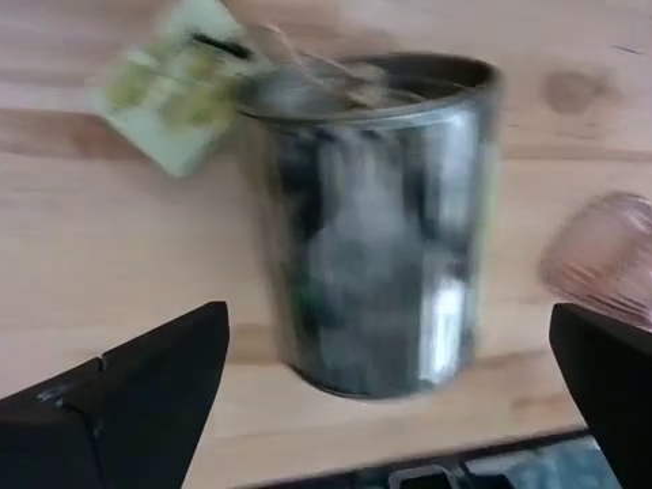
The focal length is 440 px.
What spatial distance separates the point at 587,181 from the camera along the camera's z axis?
22.9 cm

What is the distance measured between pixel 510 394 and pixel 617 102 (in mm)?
214

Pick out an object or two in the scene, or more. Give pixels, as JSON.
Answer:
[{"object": "tin", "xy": [372, 232]}]

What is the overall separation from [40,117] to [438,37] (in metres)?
0.148

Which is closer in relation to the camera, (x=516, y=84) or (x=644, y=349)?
(x=644, y=349)

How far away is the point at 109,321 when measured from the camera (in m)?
0.211

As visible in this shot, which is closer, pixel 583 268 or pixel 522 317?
pixel 583 268

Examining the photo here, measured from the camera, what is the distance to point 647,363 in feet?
0.230

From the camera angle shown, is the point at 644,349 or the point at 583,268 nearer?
the point at 644,349

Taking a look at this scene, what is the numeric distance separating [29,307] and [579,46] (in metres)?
0.267

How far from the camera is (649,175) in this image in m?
0.238

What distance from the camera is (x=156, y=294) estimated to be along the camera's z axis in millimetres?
209

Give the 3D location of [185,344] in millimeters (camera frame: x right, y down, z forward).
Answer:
(-26, 19, 84)

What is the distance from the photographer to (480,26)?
0.171m

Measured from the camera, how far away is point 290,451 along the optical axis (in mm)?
293

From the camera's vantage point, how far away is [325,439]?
0.295m

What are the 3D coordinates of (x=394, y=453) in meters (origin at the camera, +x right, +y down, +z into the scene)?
(0.051, 0.153, 0.319)

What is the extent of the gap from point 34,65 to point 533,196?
0.222m
